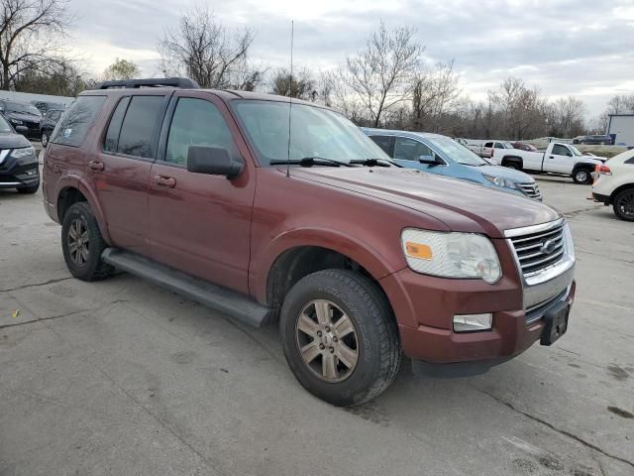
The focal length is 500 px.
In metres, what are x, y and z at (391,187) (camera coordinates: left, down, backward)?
(-0.45, -0.30, -3.04)

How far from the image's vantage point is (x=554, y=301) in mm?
2957

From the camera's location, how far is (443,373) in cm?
260

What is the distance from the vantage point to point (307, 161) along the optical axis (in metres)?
3.49

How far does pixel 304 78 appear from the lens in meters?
30.7

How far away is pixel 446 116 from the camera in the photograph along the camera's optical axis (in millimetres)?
32844

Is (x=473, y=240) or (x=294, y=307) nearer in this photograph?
(x=473, y=240)

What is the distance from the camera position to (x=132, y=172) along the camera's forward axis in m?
4.12

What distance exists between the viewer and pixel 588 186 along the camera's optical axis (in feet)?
70.2

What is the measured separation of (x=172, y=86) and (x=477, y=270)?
3.08 meters

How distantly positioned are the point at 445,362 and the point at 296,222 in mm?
1143

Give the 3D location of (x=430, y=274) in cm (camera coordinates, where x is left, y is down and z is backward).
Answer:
(-57, 18, -250)

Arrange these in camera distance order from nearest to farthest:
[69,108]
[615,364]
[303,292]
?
[303,292], [615,364], [69,108]

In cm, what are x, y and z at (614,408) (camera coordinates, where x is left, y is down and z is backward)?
(-186, 106, -312)

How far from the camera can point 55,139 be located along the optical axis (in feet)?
16.8

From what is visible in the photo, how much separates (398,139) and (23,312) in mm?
7242

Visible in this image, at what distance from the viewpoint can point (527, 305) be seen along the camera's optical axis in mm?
2645

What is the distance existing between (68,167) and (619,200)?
1123cm

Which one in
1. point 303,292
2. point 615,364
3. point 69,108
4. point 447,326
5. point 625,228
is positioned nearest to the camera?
point 447,326

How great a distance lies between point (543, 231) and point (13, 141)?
363 inches

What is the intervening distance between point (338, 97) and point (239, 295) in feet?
97.8
